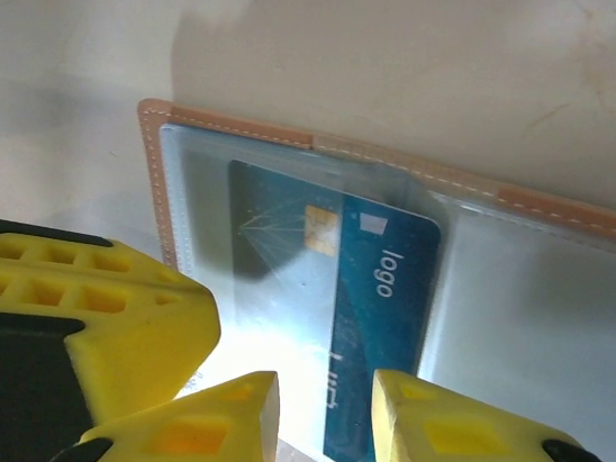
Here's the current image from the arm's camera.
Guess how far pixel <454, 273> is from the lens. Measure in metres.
0.087 metres.
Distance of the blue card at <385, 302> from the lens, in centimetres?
9.7 centimetres.
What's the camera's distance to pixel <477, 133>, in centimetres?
8.1 centimetres.
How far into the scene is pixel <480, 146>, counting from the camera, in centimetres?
8.2 centimetres.
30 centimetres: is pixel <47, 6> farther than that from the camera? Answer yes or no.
No.
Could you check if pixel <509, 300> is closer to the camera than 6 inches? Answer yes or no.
Yes.
